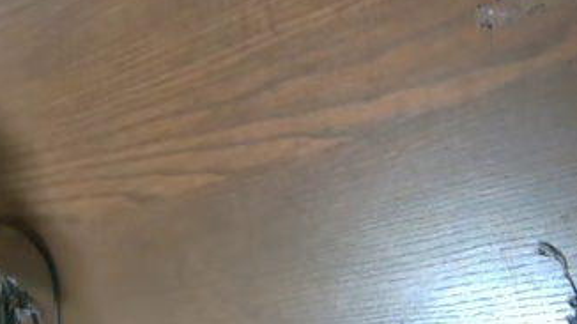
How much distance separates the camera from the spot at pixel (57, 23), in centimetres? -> roughly 47.8 cm
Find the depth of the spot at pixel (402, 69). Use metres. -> roughly 0.360 m
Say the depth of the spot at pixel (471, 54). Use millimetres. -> roughly 340 mm
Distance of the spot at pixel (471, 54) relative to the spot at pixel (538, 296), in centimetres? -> roughly 15.0 cm
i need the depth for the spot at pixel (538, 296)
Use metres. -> roughly 0.351 m
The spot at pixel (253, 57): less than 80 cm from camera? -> yes
